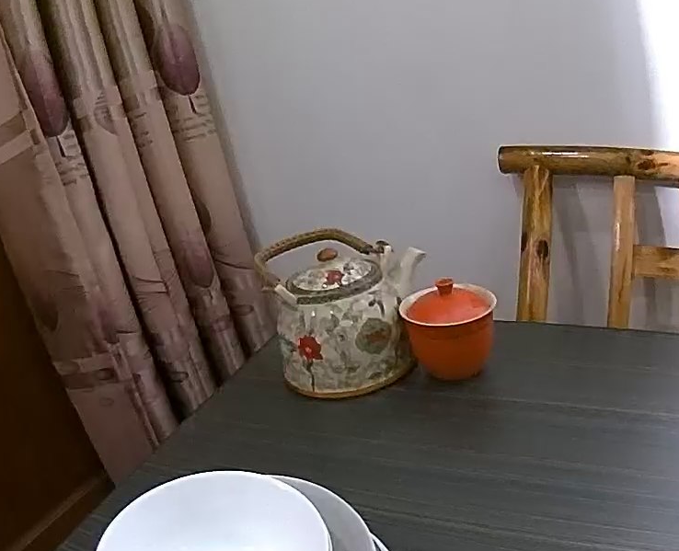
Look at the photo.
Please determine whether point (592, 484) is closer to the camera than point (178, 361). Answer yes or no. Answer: yes
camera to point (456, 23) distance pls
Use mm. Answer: 714 millimeters
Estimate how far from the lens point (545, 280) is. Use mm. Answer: 677 millimeters
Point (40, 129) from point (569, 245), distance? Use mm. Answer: 760 millimeters
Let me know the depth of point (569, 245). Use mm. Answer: 749 millimeters
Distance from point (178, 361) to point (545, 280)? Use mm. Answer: 596 millimeters
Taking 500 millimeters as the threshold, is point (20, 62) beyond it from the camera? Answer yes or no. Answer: yes
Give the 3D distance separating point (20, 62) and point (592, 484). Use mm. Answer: 856 millimeters
